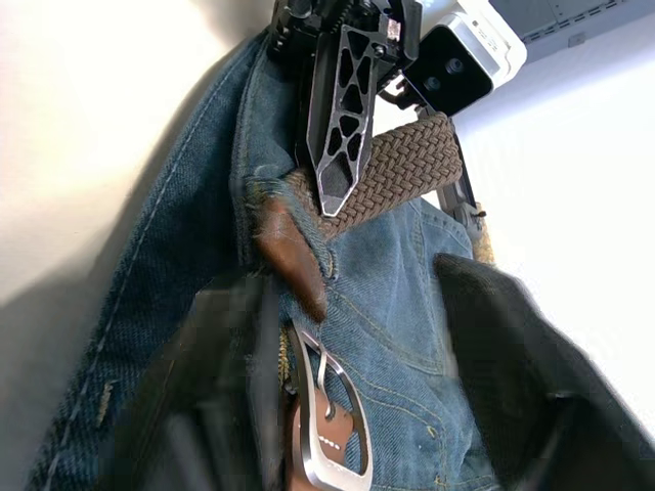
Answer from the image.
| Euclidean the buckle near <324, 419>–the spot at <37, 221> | 8.8 cm |
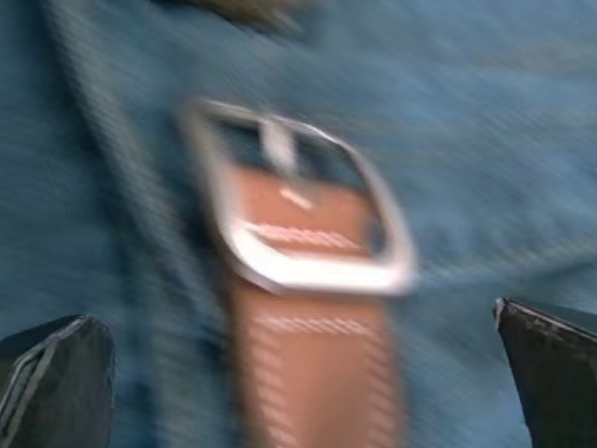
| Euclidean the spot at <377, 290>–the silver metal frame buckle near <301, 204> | 2.1 cm |
